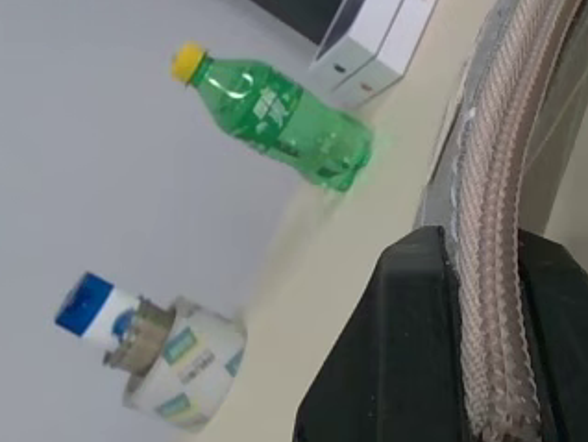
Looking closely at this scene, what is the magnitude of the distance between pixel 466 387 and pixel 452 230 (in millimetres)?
17

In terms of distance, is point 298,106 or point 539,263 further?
point 298,106

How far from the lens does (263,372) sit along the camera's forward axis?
50.9 cm

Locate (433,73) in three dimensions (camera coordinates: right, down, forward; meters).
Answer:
(0.098, -0.105, 0.505)

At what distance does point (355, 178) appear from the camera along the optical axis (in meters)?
0.54

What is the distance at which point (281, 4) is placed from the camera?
94.2cm

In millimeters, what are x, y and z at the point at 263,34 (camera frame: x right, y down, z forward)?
(-40, -247, 968)

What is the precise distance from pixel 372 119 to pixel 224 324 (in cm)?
19.6

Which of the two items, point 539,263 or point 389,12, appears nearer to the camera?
point 539,263

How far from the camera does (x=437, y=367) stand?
63 millimetres

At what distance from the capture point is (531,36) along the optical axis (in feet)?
0.27

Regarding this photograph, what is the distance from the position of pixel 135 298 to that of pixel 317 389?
20.11 inches

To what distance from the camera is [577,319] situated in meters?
0.07

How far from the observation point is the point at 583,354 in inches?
2.46

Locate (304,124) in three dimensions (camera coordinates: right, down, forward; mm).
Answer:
(8, -68, 518)

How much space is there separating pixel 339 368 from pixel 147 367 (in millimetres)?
506

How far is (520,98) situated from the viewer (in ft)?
0.26

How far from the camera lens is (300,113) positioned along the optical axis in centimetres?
51.7
